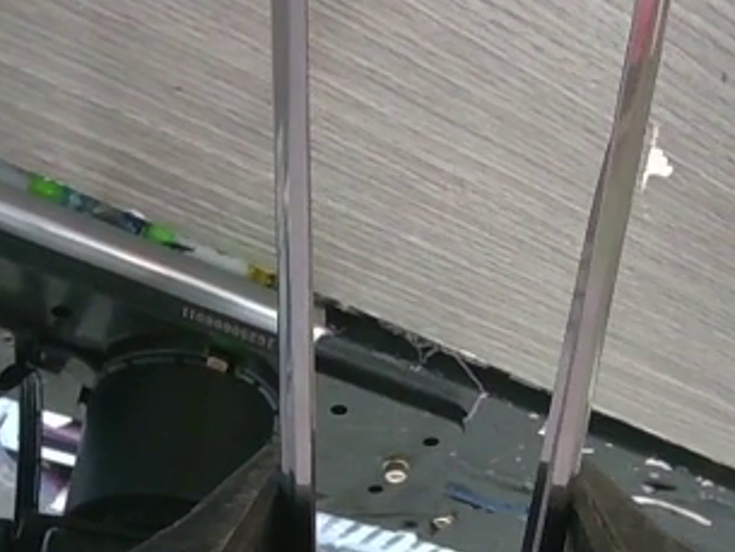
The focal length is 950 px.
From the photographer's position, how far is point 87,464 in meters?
0.285

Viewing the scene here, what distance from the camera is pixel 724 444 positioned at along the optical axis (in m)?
0.373

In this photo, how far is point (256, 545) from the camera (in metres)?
0.105

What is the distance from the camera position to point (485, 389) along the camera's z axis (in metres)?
0.349

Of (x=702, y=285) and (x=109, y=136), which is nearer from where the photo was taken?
(x=109, y=136)

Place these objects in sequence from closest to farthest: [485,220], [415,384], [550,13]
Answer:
[550,13]
[485,220]
[415,384]

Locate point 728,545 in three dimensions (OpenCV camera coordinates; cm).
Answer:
(17.5, 13.0, 43.6)

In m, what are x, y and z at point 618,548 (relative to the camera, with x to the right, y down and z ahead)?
(0.027, 0.029, 0.097)

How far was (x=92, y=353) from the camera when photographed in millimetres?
317

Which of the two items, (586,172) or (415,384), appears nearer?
(586,172)

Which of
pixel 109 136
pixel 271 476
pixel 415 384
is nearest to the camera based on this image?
pixel 271 476

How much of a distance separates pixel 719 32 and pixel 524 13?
0.050m

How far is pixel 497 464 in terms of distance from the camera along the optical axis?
0.381 meters

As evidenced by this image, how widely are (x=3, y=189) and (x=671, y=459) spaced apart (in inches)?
10.77

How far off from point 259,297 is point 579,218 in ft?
0.349

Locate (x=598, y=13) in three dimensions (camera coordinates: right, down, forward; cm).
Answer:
(5.7, -6.4, 23.6)

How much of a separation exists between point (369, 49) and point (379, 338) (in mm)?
118

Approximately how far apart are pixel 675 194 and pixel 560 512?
0.592 ft

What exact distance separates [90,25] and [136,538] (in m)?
0.133

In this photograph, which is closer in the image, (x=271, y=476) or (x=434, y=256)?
(x=271, y=476)

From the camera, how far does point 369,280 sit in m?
0.306

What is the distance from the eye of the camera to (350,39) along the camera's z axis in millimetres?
243

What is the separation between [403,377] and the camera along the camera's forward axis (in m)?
0.339
